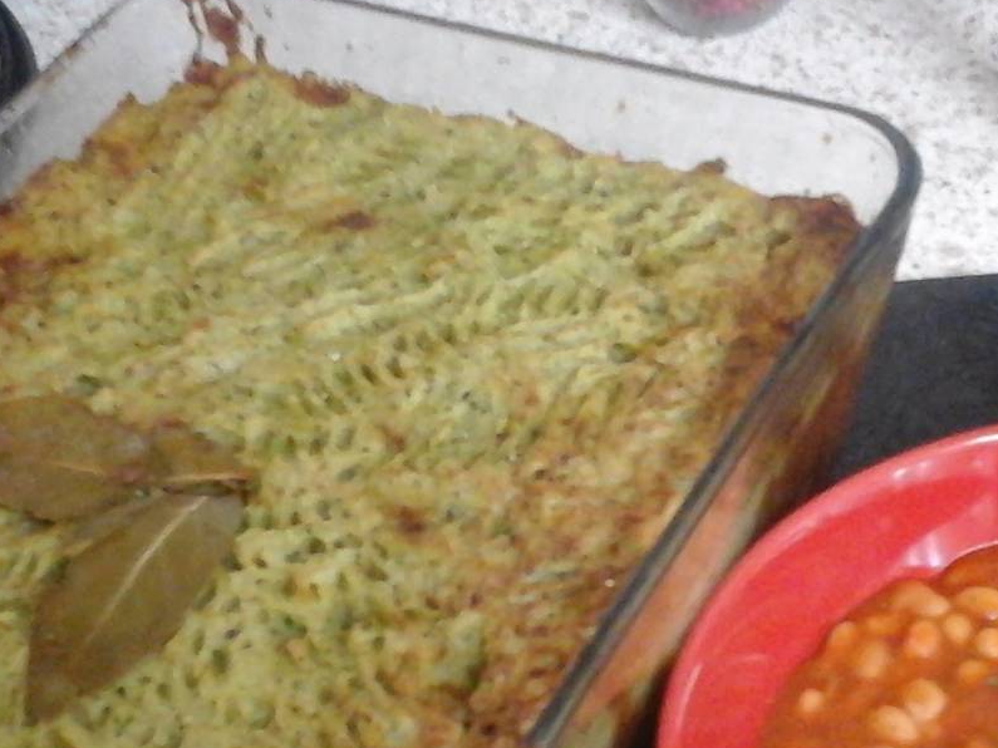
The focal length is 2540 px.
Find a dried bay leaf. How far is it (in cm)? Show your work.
Location: (124, 595)
Edge pixels: (25, 712), (221, 496)
Apparent size = √((221 - 25)² + (712 - 496)²) = 292 px
True size ≈ 6.5 cm
Distance = focal length · true size / apparent size = 2540 · 6.5 / 292 = 56.5 cm
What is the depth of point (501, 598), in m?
0.56
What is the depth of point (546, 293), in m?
0.63
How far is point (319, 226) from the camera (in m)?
0.66
